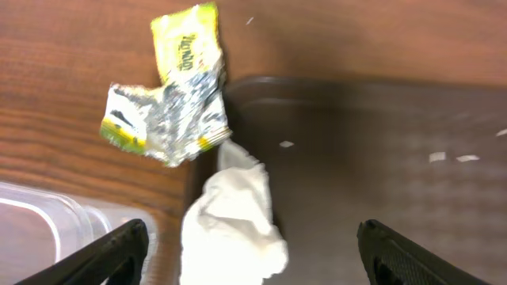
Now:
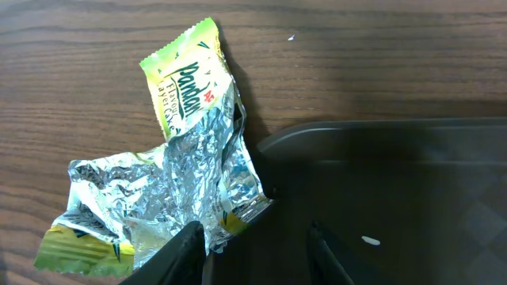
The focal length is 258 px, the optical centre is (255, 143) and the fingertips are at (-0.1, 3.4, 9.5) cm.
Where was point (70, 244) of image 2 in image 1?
[112, 130]
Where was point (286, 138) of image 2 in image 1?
[243, 85]
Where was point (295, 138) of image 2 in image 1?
[249, 84]
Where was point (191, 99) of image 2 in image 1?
[186, 62]
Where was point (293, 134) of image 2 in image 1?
[248, 82]
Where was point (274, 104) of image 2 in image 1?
[236, 63]
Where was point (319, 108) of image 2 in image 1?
[266, 68]
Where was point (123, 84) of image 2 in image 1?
[116, 36]
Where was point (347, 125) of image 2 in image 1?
[282, 78]
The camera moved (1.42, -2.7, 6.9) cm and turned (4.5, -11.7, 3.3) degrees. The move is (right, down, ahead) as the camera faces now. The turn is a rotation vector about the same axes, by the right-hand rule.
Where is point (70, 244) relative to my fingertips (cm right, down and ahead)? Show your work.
Same point in image 1: (112, 130)
Lens distortion: small
With the camera's turn undone = (112, 130) rotated by (-4.5, 11.7, -3.3) degrees = (175, 157)
Disparity in x = 175 - 70 = 105 px
Pixels from centre = 175 - 255 = -80 px
Depth = (focal length * move right - pixels from centre * move ahead) / disparity = (258 * 1.42 - (-80) * 6.9) / 105 = (366.36 - (-552)) / 105 = 918.36 / 105 = 8.7 cm
Right of the camera = (x - centre x) * depth / focal length = (70 - 255) * 8.7 / 258 = -6.2 cm
Down from the camera = (y - centre y) * depth / focal length = (244 - 143) * 8.7 / 258 = 3.4 cm
Offset = (right, down, depth) - fingertips = (-6.2, 3.4, 8.7) - (-0.1, 3.4, 9.5) = (-6.1, 0.0, -0.8) cm
Is that point where the fingertips would close? no
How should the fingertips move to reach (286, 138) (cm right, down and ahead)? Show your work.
Same point in image 1: (243, 85)
Lens distortion: small
With the camera's turn undone = (243, 85) rotated by (-4.5, 11.7, -3.3) degrees = (293, 105)
Disparity in y = 105 - 138 = -33 px
Pixels from centre = 105 - 143 = -38 px
Depth = (focal length * move down - pixels from centre * move ahead) / disparity = (258 * (-2.7) - (-38) * 6.9) / (-33) = (-696.6 - (-262.2)) / (-33) = -434.4 / (-33) = 13.2 cm
Right of the camera = (x - centre x) * depth / focal length = (286 - 255) * 13.2 / 258 = 1.6 cm
Down from the camera = (y - centre y) * depth / focal length = (138 - 143) * 13.2 / 258 = -0.3 cm
Offset = (right, down, depth) - fingertips = (1.6, -0.3, 13.2) - (-0.1, 3.4, 9.5) = (1.7, -3.7, 3.7) cm
Is that point where the fingertips would close? no
